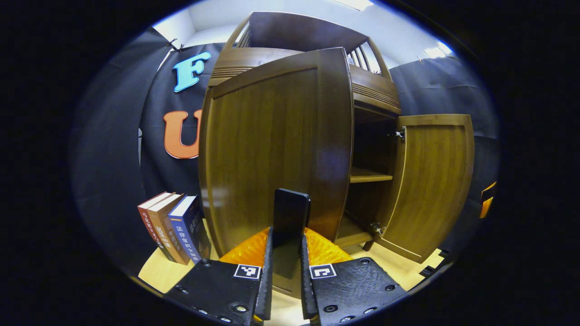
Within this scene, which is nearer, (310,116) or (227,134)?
(310,116)

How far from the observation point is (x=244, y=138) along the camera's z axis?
19.1 centimetres

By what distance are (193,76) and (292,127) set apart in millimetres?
858

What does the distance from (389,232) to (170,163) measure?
101.5 centimetres

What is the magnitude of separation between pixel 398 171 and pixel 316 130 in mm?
381

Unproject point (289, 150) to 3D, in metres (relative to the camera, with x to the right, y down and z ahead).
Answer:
(0.003, -0.018, 0.154)

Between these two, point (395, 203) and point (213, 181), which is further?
point (395, 203)

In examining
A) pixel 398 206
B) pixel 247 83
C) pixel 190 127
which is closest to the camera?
pixel 247 83

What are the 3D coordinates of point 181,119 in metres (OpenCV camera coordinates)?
(-0.550, -0.269, 0.570)

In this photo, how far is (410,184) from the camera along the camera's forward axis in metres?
0.299

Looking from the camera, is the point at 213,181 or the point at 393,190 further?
the point at 393,190

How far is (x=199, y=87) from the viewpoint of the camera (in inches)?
22.78

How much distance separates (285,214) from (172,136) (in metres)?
0.771

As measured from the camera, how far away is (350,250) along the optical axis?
1.493 feet

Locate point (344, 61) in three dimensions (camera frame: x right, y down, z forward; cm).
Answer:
(5.9, -12.1, 10.5)

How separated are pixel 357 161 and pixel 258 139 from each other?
1.710ft

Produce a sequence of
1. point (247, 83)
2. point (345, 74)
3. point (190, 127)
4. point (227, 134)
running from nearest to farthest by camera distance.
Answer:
1. point (345, 74)
2. point (247, 83)
3. point (227, 134)
4. point (190, 127)

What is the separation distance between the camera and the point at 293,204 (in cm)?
11.1

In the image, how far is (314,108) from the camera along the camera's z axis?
0.133 meters

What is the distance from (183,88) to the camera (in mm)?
539

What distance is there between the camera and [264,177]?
0.581 feet

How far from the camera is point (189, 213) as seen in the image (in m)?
0.294

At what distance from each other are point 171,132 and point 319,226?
2.639ft
